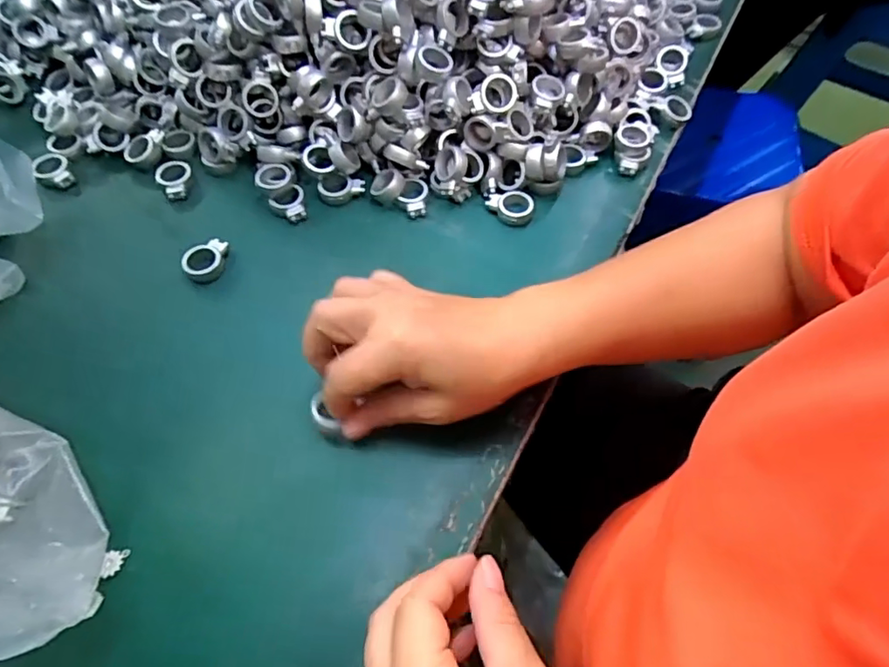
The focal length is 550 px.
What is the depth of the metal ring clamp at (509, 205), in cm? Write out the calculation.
Edges: (484, 195), (533, 214)
Actual size ≈ 4.0 cm
Apparent size = √((533 − 484)² + (214 − 195)²) = 53 px
Distance from the camera = focal length × actual size ÷ apparent size = 550 × 4.0 ÷ 53 = 41.5 cm
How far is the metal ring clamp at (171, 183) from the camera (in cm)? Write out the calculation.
Edges: (173, 160), (173, 201)
Actual size ≈ 3.1 cm
Apparent size = 201 − 160 = 41 px
Distance from the camera = focal length × actual size ÷ apparent size = 550 × 3.1 ÷ 41 = 41.6 cm
